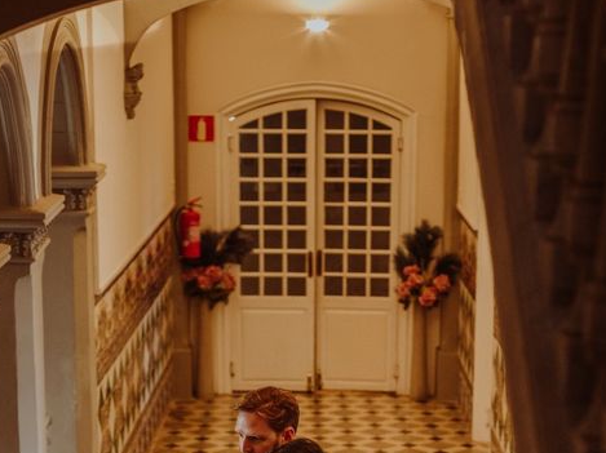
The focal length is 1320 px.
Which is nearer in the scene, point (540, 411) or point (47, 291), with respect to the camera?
point (540, 411)

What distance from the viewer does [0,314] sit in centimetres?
694

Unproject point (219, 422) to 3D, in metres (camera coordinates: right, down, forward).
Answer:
(-0.80, 1.88, 12.63)

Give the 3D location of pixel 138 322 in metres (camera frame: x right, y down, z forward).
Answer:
(-1.42, 0.83, 11.38)

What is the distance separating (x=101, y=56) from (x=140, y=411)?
335cm

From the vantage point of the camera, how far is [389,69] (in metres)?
13.2

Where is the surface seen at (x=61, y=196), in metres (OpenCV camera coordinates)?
(-1.42, -0.17, 7.74)

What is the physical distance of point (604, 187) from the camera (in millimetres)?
2027

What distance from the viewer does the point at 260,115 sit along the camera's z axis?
13.4 metres

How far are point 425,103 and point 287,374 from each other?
126 inches

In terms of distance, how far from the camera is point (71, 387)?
880 cm

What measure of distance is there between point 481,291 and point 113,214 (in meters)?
3.49

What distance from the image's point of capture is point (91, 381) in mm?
8919

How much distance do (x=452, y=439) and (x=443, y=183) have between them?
104 inches

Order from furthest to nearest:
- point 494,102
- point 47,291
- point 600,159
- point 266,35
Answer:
point 266,35
point 47,291
point 494,102
point 600,159

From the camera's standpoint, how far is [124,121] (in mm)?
10605

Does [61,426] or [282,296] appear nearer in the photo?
[61,426]

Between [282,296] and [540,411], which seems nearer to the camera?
[540,411]

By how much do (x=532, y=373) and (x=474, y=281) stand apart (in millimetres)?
9945

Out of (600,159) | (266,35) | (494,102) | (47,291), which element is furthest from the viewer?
(266,35)

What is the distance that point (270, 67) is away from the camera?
1323 centimetres

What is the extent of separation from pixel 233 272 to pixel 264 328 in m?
0.68

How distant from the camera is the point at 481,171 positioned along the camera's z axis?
2.74 m
